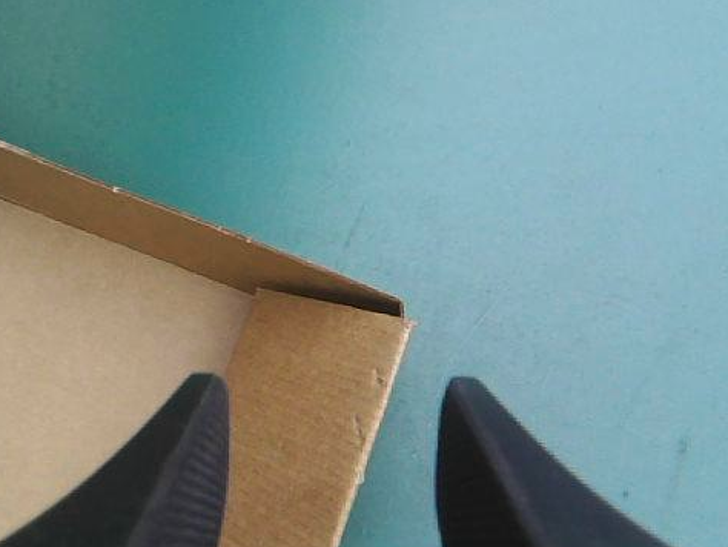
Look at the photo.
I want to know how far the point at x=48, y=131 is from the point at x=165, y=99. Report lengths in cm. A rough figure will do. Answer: The distance is about 7 centimetres.
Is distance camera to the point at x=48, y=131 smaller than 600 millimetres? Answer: Yes
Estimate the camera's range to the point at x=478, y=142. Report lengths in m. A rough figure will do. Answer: The depth is 0.43 metres.
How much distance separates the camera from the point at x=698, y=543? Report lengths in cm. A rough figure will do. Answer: Around 39 centimetres.
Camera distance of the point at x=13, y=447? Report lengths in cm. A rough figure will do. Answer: 38 centimetres, roughly.
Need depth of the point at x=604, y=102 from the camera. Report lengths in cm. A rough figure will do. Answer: Its depth is about 44 centimetres.
